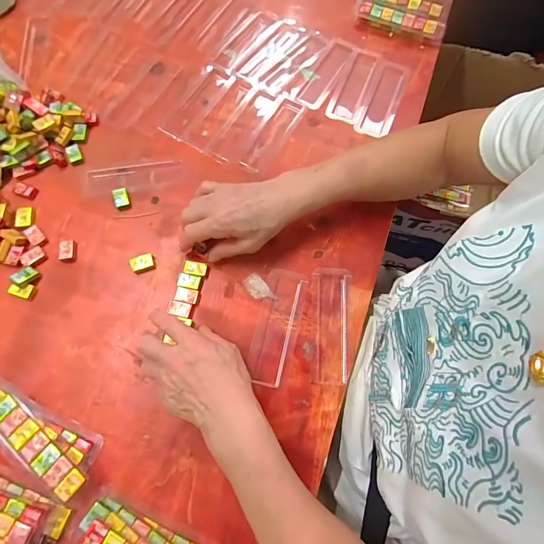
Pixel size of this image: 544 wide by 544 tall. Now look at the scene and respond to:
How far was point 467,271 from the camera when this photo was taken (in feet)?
0.867

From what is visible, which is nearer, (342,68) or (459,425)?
(459,425)

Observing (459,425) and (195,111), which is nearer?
(459,425)

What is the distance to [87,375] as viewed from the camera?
15.41 inches

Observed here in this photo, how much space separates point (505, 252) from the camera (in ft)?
0.806

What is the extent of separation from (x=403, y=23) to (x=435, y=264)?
0.453 meters

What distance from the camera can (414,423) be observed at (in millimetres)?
268

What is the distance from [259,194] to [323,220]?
103 millimetres

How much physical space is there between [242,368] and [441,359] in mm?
174

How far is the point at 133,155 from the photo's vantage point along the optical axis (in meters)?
0.473

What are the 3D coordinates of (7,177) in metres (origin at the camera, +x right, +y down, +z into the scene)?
(-0.346, -0.124, 0.466)

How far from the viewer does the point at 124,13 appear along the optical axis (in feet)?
1.811

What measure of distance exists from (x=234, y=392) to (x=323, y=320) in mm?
145

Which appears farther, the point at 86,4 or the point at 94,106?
the point at 86,4

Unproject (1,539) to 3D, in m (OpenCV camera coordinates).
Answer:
(-0.233, 0.230, 0.308)

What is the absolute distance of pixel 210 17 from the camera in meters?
0.557

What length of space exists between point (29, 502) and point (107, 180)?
357 millimetres

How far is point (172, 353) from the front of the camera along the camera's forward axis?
0.341m

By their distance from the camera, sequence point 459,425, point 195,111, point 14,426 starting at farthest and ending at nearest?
point 195,111 → point 14,426 → point 459,425

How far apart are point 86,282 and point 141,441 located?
19.1 centimetres

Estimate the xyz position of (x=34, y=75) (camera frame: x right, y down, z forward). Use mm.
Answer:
(-350, -289, 526)

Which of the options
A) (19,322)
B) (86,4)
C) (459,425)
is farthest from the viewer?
(86,4)

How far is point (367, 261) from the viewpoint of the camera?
0.442 metres
